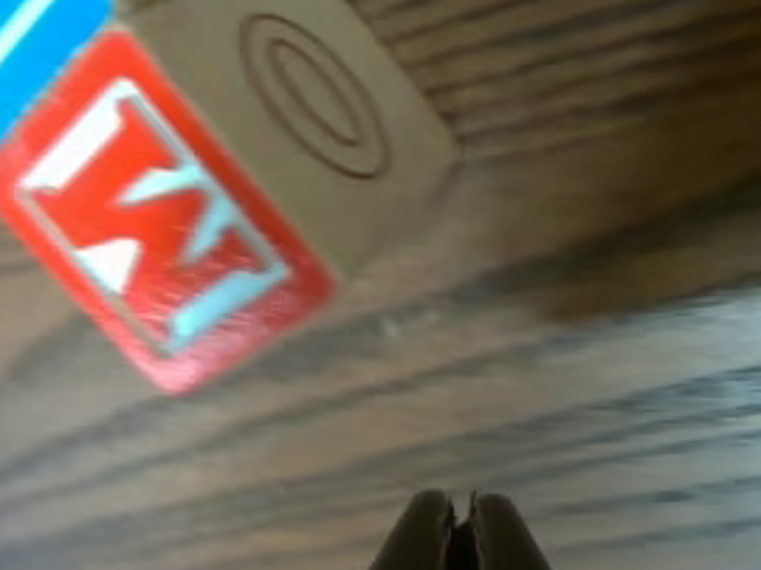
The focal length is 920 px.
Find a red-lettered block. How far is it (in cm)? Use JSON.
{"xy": [116, 187], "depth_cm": 8.4}
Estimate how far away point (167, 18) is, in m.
0.080
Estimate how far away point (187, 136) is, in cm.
7.9
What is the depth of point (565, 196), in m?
0.103
